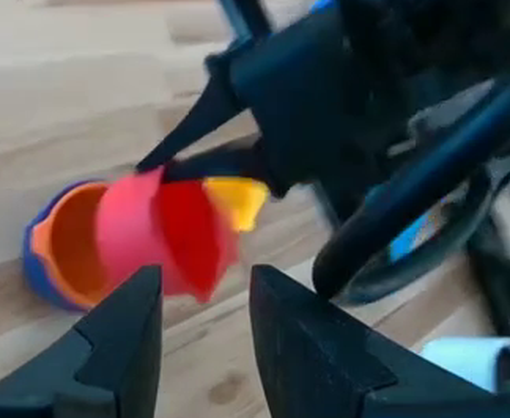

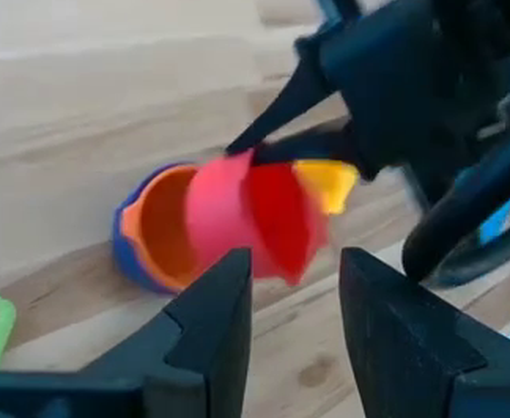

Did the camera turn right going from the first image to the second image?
no
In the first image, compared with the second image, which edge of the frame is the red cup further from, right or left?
right
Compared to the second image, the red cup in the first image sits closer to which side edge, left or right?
left
